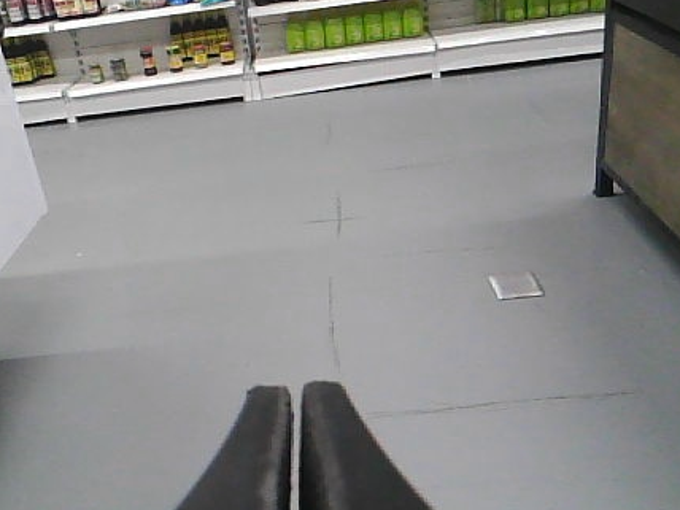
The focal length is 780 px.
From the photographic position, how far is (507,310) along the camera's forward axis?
6.296ft

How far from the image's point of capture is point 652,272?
6.603 feet

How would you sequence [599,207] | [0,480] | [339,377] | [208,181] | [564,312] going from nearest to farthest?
[0,480] < [339,377] < [564,312] < [599,207] < [208,181]

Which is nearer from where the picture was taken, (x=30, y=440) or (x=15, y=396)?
(x=30, y=440)

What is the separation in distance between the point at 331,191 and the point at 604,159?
0.880 metres

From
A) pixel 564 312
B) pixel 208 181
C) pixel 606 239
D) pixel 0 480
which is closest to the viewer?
pixel 0 480

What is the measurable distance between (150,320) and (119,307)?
13.2cm

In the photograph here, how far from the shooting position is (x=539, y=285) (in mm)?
2011

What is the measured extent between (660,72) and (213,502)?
1.995 metres

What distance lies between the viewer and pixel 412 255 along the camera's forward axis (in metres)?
2.227

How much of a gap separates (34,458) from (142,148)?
2.011m

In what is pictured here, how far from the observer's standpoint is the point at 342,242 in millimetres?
2344

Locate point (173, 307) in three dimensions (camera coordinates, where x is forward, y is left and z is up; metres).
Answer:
(2.090, 0.448, -0.142)

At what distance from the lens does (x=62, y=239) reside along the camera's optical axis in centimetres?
257.8

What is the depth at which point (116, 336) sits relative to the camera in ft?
6.503

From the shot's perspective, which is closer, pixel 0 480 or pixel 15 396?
pixel 0 480

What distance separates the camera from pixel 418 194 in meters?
2.612

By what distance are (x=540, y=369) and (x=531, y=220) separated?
0.757 metres

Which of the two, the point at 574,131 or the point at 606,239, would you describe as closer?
the point at 606,239

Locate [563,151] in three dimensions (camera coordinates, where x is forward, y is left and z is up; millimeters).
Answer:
(2809, -777, 363)

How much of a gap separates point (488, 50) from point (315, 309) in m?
2.268

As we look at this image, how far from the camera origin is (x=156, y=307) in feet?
6.883

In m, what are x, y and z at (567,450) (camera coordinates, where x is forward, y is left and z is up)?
(1.476, -0.414, -0.357)
